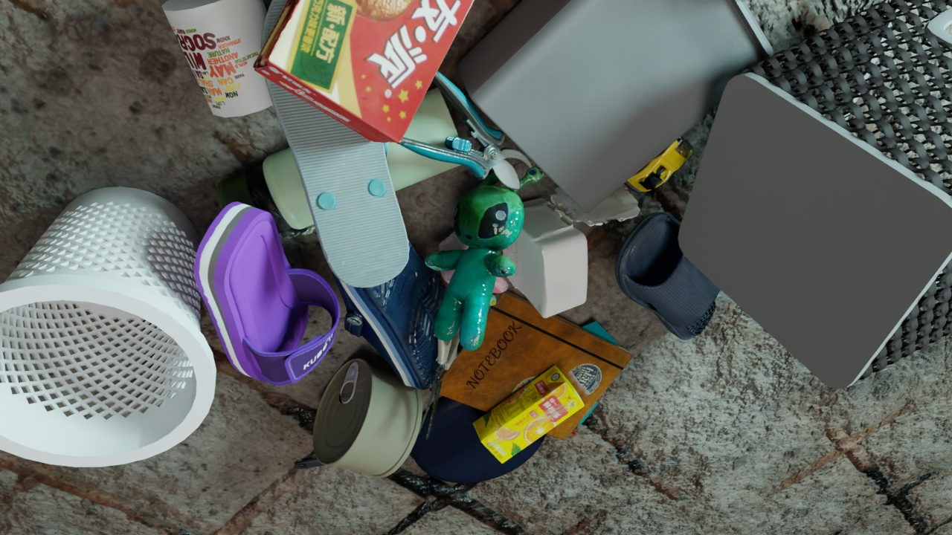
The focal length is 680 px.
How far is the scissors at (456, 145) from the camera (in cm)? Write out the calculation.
Edges: (437, 72), (537, 181)
Physical span parallel to the image plane ≈ 13.1 cm
Span in pixels = √((537 − 437)² + (181 − 72)²) = 148 px
Depth = focal length × physical span ÷ span in pixels = 680 × 13.1 ÷ 148 = 60.2 cm
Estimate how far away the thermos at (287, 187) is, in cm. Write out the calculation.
Edges: (220, 204), (449, 113)
Physical span parallel to the image plane ≈ 23.4 cm
Span in pixels = √((449 − 220)² + (204 − 113)²) = 246 px
Depth = focal length × physical span ÷ span in pixels = 680 × 23.4 ÷ 246 = 64.7 cm
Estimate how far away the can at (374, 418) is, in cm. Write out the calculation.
Edges: (363, 359), (324, 464)
Physical span parallel to the image plane ≈ 13.5 cm
Span in pixels = √((363 − 324)² + (464 − 359)²) = 112 px
Depth = focal length × physical span ÷ span in pixels = 680 × 13.5 ÷ 112 = 82.0 cm
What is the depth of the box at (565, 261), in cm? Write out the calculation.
Edges: (623, 187), (544, 318)
Physical span parallel to the image plane ≈ 16.6 cm
Span in pixels = √((623 − 544)² + (318 − 187)²) = 153 px
Depth = focal length × physical span ÷ span in pixels = 680 × 16.6 ÷ 153 = 73.8 cm
